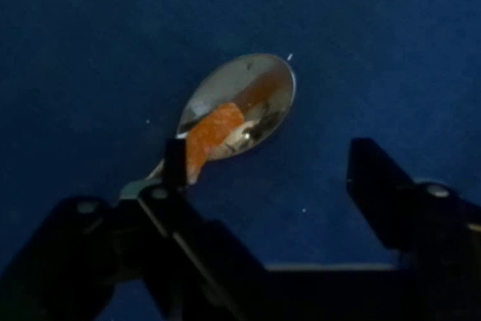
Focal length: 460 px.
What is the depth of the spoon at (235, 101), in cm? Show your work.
True span ≈ 3.6 cm
Opposite edges: (204, 79), (274, 130)
Apparent span = sqrt((274 - 204)^2 + (130 - 79)^2) = 87 px
Depth = focal length * true span / apparent span = 460 * 3.6 / 87 = 19.0 cm
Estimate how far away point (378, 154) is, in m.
0.148
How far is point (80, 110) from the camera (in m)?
0.201
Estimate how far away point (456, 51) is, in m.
0.191
